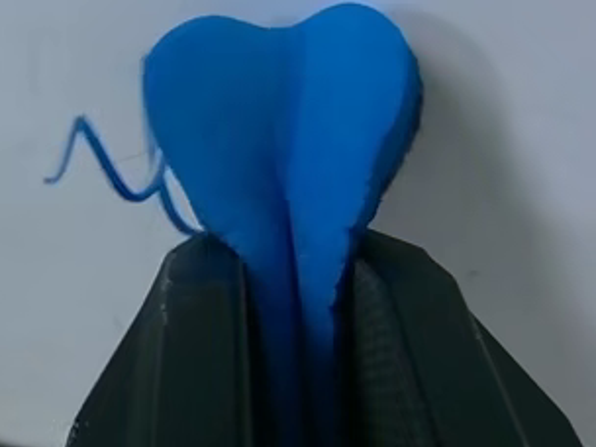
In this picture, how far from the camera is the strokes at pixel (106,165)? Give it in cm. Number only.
12.0
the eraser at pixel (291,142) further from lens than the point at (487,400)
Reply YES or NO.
YES
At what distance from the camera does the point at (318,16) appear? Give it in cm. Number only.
9.6
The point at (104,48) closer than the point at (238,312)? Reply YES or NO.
NO
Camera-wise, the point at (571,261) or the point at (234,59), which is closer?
point at (234,59)
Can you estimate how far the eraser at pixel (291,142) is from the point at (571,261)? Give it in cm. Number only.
4.9
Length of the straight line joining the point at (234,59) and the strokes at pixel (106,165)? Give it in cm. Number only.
3.7
